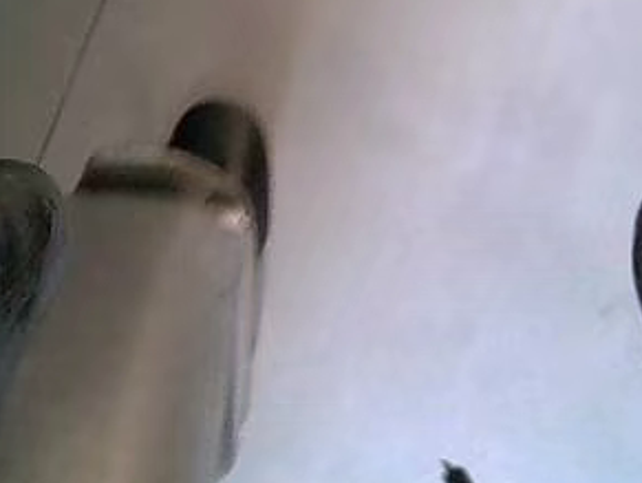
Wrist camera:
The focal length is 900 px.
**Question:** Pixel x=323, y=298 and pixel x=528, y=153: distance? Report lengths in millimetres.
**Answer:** 179 mm

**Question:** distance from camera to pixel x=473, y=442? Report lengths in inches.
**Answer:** 26.8 in

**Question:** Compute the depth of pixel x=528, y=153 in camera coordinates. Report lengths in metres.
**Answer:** 0.644 m

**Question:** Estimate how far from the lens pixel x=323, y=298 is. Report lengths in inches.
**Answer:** 25.8 in

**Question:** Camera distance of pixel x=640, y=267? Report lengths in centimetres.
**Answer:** 10.8 cm

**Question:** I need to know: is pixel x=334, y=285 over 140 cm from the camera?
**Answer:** no

